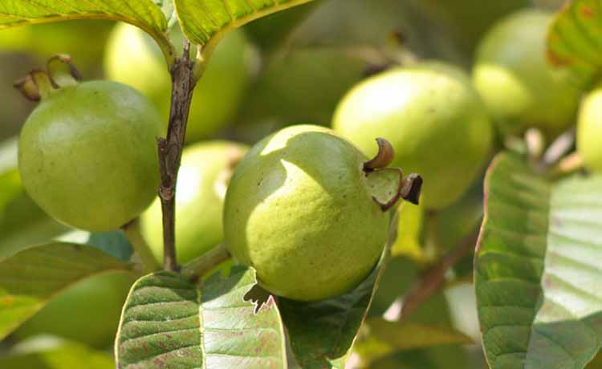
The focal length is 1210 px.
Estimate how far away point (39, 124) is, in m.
0.420
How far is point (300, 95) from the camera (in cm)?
62.8
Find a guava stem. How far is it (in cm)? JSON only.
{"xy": [175, 149], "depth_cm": 39.9}
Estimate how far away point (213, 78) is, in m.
0.576
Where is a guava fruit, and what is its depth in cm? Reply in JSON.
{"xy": [306, 213], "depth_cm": 39.0}
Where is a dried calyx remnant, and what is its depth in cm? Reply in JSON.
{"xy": [384, 172], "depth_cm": 40.4}
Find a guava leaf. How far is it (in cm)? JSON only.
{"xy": [402, 338], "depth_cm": 50.0}
